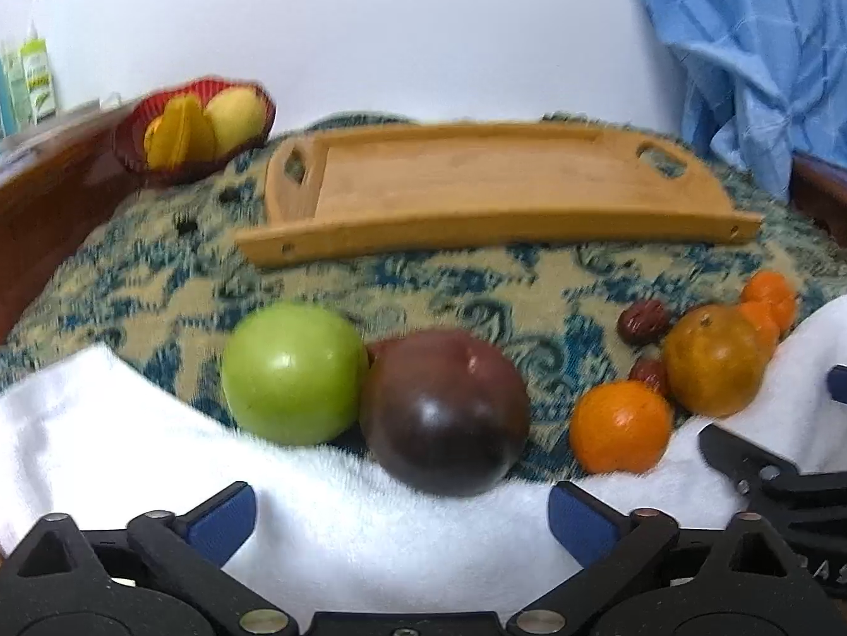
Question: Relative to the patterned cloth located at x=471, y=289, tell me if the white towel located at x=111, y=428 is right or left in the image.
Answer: Left.

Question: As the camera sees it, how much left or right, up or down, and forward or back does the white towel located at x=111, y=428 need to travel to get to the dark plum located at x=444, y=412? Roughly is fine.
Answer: Right by 147 mm, up by 13 mm, back by 35 mm.

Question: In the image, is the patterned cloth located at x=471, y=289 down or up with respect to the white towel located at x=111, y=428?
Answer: Up.

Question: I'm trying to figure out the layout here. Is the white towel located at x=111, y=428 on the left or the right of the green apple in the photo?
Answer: Left.

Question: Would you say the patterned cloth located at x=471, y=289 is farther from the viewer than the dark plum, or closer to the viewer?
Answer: Farther.

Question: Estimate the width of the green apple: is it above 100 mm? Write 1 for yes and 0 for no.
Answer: 0

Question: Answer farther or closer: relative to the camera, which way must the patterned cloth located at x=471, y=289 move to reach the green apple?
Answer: Closer.

